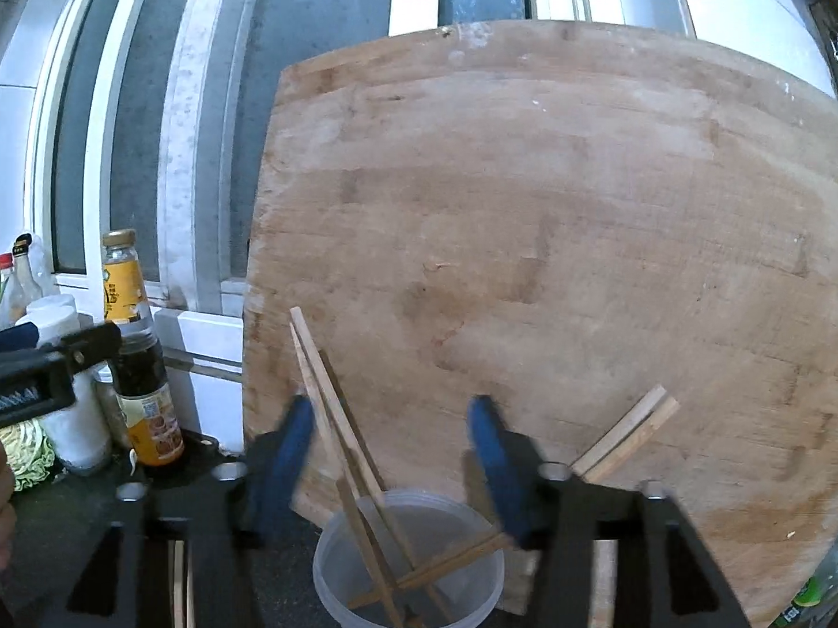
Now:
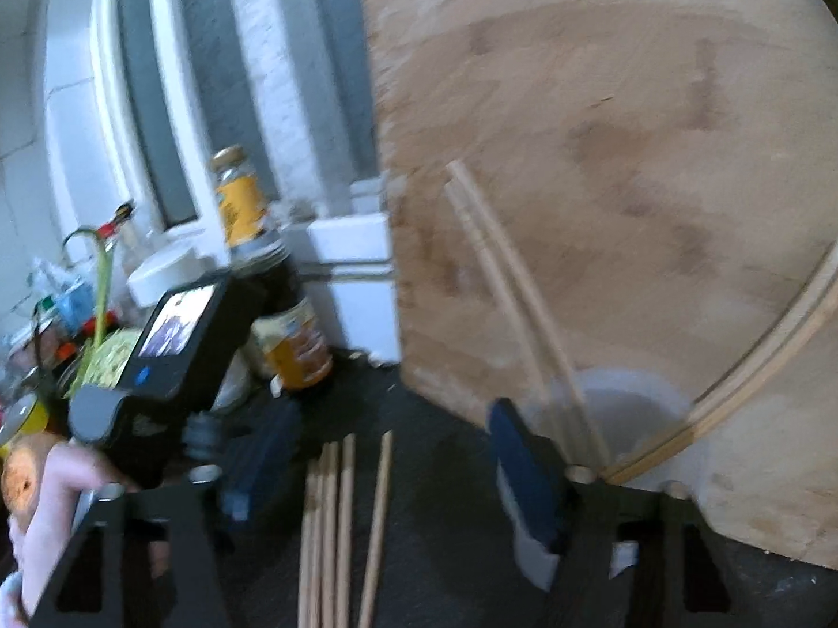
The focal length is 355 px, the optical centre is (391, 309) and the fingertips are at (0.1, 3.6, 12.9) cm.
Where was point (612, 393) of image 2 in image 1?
[418, 508]
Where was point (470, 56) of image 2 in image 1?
[339, 202]
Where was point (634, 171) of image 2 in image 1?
[453, 332]
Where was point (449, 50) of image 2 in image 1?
[324, 190]
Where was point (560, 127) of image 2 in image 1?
[398, 284]
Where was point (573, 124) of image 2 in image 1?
[409, 283]
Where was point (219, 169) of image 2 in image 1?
[111, 247]
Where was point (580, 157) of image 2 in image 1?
[409, 313]
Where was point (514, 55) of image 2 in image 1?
[375, 210]
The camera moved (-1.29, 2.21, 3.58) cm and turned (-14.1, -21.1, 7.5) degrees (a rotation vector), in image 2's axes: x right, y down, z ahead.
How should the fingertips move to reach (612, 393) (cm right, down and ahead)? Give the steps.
In image 1: (418, 508)
Lens distortion: too large to triangulate
Depth by eye ≈ 14.6 cm
Right of the camera ≈ 10.8 cm
Down from the camera ≈ 4.1 cm
Offset = (right, down, depth) - fingertips = (10.8, 4.1, 14.6) - (0.1, 3.6, 12.9) = (10.7, 0.5, 1.7) cm
Between the fingers? no
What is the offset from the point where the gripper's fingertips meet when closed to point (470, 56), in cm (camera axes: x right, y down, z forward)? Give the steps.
In image 1: (339, 202)
Lens distortion: too large to triangulate
Depth by eye ≈ 16.0 cm
Right of the camera ≈ 4.5 cm
Down from the camera ≈ -14.4 cm
Offset = (right, down, depth) - fingertips = (4.5, -14.4, 16.0) - (0.1, 3.6, 12.9) = (4.4, -18.0, 3.1) cm
Between the fingers? no
